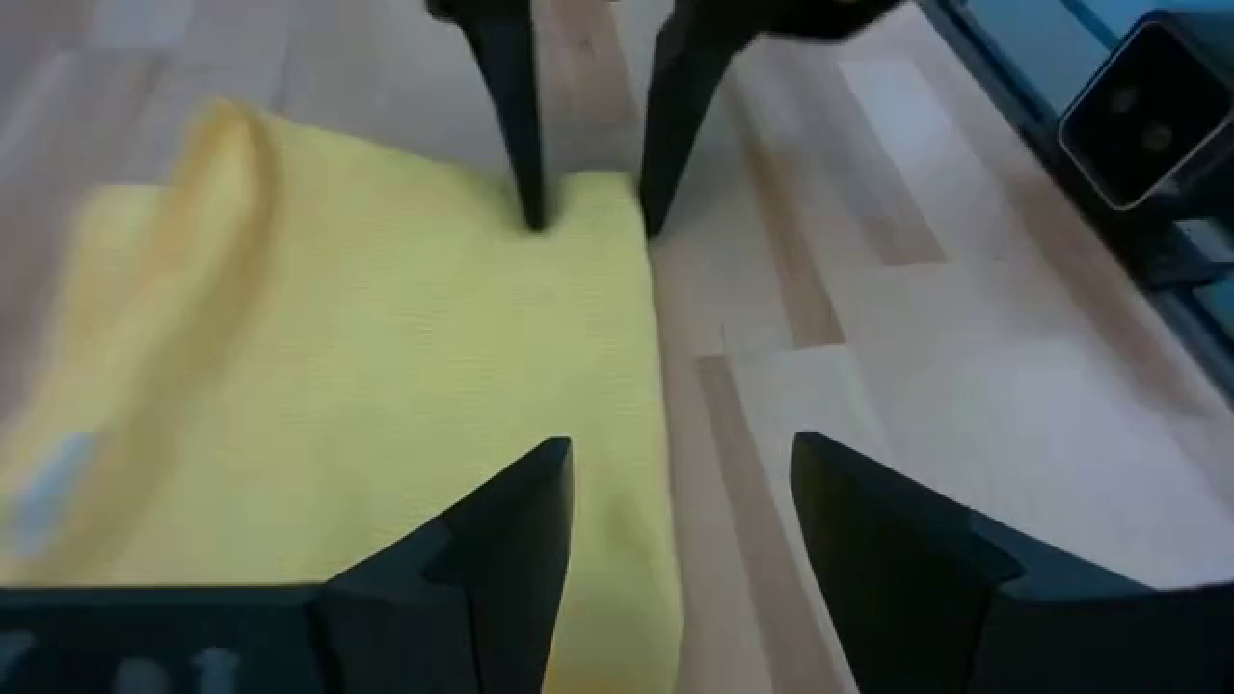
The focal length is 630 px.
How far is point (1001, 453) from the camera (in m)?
0.161
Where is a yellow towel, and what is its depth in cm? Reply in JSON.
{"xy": [332, 340], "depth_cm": 16.3}
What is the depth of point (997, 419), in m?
0.166
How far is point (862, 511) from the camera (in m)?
0.080
